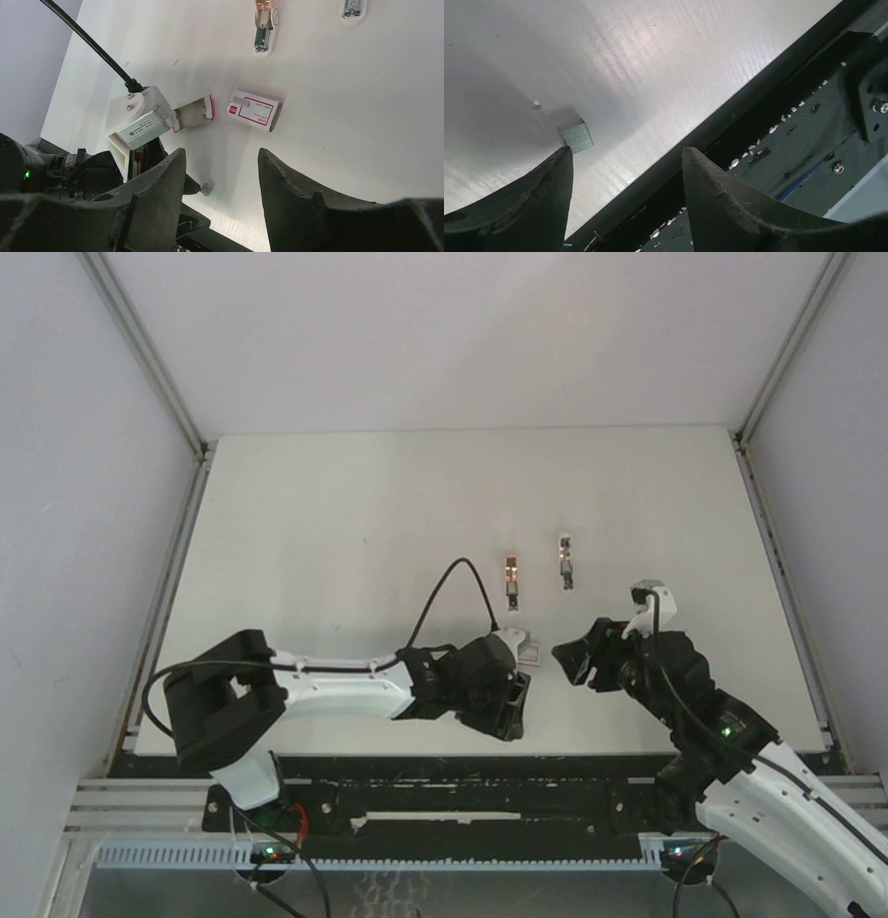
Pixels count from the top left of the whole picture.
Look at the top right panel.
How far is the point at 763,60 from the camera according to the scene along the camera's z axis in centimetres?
19.6

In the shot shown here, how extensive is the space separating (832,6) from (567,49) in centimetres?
16.4

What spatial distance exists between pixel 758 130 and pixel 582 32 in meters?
0.132

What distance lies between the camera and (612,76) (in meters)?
0.153

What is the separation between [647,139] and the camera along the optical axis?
0.177 metres

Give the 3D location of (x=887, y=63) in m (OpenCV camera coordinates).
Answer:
(0.149, -0.042, 0.236)

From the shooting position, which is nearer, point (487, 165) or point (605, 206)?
point (487, 165)

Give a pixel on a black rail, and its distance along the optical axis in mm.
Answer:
[764,130], 219 mm

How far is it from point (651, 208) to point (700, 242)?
3.89 inches

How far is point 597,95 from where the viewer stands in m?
0.152

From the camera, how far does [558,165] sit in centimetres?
11.5

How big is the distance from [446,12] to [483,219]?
84mm

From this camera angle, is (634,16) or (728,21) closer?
(634,16)

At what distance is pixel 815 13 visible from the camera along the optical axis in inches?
7.97

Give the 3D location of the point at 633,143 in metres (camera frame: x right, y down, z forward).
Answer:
(-0.017, 0.009, 0.174)

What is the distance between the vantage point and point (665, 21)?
15.5cm

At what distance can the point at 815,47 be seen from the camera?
236 millimetres

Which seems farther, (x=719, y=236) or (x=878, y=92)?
(x=878, y=92)
